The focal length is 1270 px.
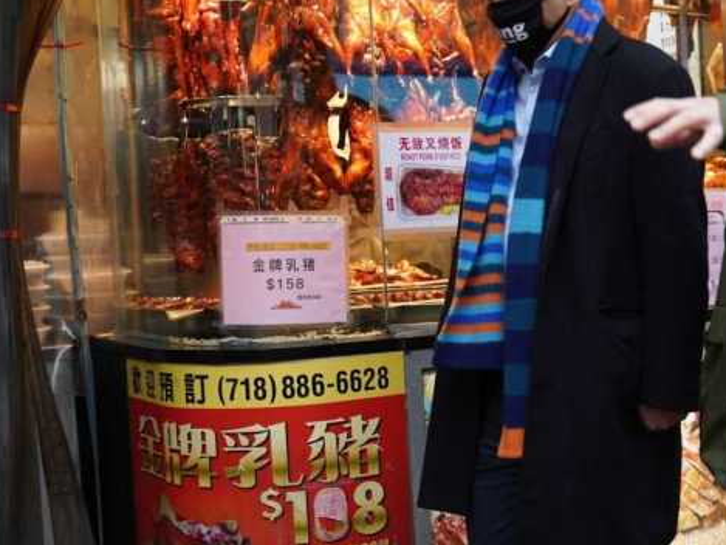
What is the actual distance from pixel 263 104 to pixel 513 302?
1.42 m

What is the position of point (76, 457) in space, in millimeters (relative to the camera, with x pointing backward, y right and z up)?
(-4112, -904, -587)

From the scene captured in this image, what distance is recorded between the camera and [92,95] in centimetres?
420

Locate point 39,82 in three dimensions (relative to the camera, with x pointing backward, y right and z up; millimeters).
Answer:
(-4243, -1050, 618)

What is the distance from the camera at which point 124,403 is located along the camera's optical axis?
3895 mm

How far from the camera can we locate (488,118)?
2.99 meters

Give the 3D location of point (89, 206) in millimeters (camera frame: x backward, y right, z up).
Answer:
(-4269, -898, 216)

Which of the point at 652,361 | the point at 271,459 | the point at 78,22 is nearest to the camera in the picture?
the point at 652,361

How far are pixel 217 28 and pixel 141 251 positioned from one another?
75 cm

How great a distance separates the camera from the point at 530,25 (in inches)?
112

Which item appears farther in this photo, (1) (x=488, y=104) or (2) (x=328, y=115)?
(2) (x=328, y=115)

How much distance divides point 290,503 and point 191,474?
11.5 inches

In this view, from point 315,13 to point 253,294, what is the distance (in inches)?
40.0

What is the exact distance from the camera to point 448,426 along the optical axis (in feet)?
9.77

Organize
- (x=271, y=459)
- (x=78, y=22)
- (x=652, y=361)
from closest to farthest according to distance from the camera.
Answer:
(x=652, y=361) < (x=271, y=459) < (x=78, y=22)

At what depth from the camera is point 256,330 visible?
143 inches

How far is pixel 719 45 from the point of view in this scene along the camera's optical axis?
4.98 meters

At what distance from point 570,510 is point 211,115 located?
180cm

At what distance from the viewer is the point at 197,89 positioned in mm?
3941

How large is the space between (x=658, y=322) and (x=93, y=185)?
7.34 ft

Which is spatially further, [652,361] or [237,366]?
[237,366]

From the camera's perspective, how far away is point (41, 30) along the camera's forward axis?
3.07 meters
